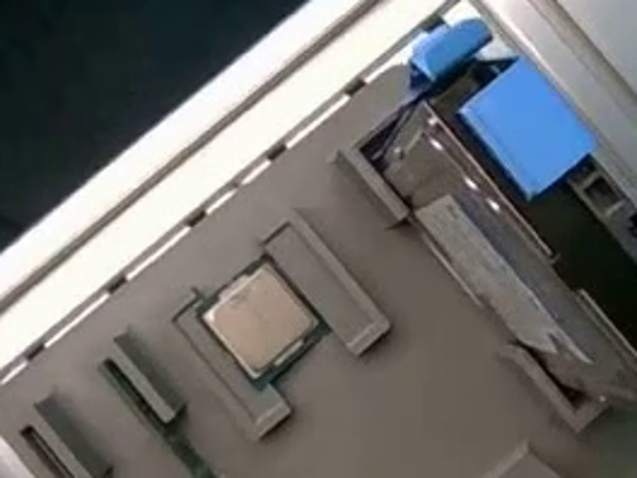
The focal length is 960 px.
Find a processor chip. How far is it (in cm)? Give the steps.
Position in the image: (261, 322)
Opposite edges: (229, 283), (291, 357)
Size in the image = √((291 - 229)² + (357 - 283)²) = 97 px
Physical size ≈ 3.5 cm
Distance from the camera = focal length · physical size / size in the image = 960 · 3.5 / 97 = 34.6 cm
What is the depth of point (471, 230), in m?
0.264
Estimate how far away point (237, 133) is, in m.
0.371
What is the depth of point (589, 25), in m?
0.376
